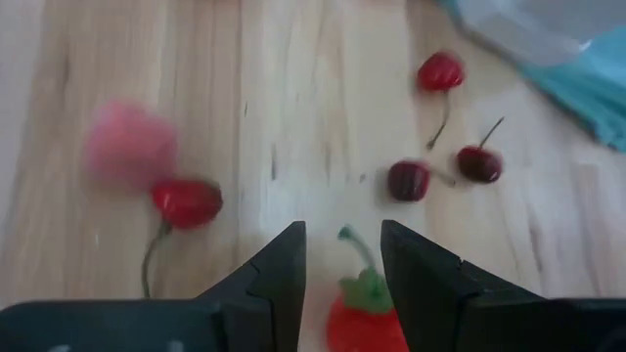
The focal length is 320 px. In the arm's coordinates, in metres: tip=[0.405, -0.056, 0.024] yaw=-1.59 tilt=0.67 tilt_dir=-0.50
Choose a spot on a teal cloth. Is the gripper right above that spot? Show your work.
Teal cloth: pixel (583, 82)
Spot straight below the gripper: (308, 236)
Error right in the image ≈ 0.193 m
Error up in the image ≈ 0.108 m
Image right, in the arm's axes = (cos(yaw), sin(yaw)) = (cos(-1.59), sin(-1.59)) = (-0.019, -1.000)
Image up, in the arm's axes = (-sin(yaw), cos(yaw)) = (1.000, -0.019)
Move = error right · image right + error up · image up = 0.193 · (-0.019, -1.000) + 0.108 · (1.000, -0.019) = (0.104, -0.195) m
Goal = tip + move = (0.405, -0.056) + (0.104, -0.195) = (0.509, -0.251) m
Distance to move = √(0.104² + (-0.195)²) = 0.221 m
Lined up (within 0.02 m)? 0.221 ≥ 0.02, so no
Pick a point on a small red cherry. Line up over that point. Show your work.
Small red cherry: pixel (188, 200)
Spot straight below the gripper: (308, 236)
Error right in the image ≈ -0.052 m
Error up in the image ≈ 0.011 m
Image right, in the arm's axes = (cos(yaw), sin(yaw)) = (cos(-1.59), sin(-1.59)) = (-0.019, -1.000)
Image up, in the arm's axes = (-sin(yaw), cos(yaw)) = (1.000, -0.019)
Move = error right · image right + error up · image up = -0.052 · (-0.019, -1.000) + 0.011 · (1.000, -0.019) = (0.012, 0.052) m
Goal = tip + move = (0.405, -0.056) + (0.012, 0.052) = (0.417, -0.004) m
Distance to move = √(0.012² + 0.052²) = 0.053 m
Lined up before the move (within 0.02 m)? 0.053 ≥ 0.02, so no
